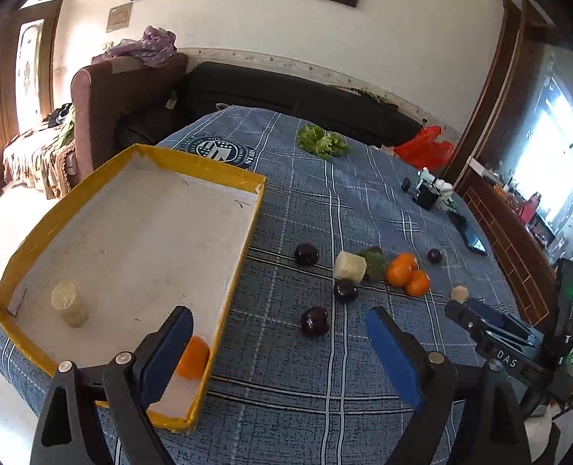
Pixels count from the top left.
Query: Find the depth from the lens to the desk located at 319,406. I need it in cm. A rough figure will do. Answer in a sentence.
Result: In camera coordinates, the desk located at 319,406 has a depth of 16 cm.
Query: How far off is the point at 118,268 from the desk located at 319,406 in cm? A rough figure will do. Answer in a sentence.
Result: From the desk located at 319,406 to the point at 118,268 it is 23 cm.
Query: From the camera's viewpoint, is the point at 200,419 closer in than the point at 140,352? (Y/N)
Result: N.
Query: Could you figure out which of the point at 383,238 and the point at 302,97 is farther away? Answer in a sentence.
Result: Checking the point at 383,238 against the point at 302,97, the farther from the camera turns out to be the point at 302,97.
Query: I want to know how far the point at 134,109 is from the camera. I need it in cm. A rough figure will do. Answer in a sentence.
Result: From the look of it, the point at 134,109 is 106 cm from the camera.
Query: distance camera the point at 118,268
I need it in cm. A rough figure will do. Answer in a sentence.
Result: The point at 118,268 sits 19 cm from the camera.
